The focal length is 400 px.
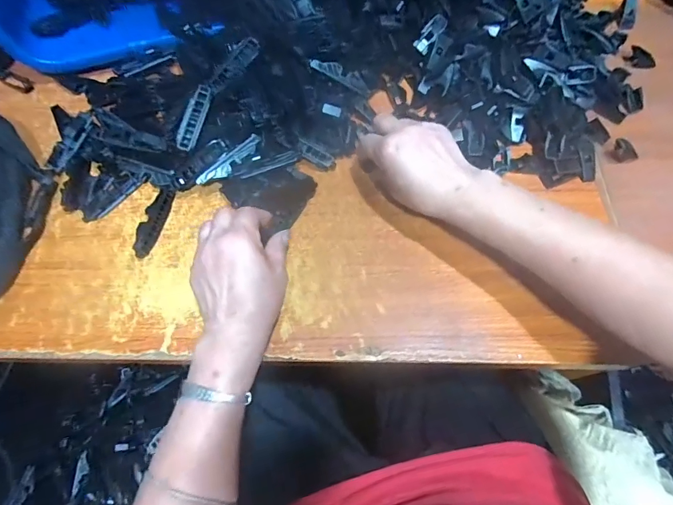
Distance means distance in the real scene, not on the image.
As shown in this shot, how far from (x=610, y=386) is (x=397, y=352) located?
45.0cm

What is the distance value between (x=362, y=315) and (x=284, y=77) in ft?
0.900

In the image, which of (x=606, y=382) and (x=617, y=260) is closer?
(x=617, y=260)

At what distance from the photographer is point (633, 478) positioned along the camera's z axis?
49.5 cm

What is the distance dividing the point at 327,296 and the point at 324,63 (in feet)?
0.899

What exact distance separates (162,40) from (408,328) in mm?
472

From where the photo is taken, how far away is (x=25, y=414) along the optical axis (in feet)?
2.306

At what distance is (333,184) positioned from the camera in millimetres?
449

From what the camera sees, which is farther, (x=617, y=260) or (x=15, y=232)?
(x=15, y=232)

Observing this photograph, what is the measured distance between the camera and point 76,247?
42.8 cm

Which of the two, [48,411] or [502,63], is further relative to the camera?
[48,411]

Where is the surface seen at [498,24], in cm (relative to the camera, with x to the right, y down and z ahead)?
(18.7, -26.2, 45.6)

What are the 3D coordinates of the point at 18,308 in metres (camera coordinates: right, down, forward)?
(-0.317, 0.056, 0.394)

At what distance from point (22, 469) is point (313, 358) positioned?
2.236 feet

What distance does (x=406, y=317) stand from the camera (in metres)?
0.383

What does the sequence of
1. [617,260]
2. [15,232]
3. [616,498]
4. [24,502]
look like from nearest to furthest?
[617,260], [15,232], [616,498], [24,502]

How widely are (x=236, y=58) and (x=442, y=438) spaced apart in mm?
492

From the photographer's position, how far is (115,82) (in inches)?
19.51

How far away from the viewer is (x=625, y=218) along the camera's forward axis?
1.390ft

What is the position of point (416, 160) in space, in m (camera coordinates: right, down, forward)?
(0.072, -0.083, 0.354)

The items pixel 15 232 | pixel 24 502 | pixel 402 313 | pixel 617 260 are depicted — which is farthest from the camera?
pixel 24 502

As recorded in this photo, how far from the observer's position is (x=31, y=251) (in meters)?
0.426

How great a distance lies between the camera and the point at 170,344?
379mm
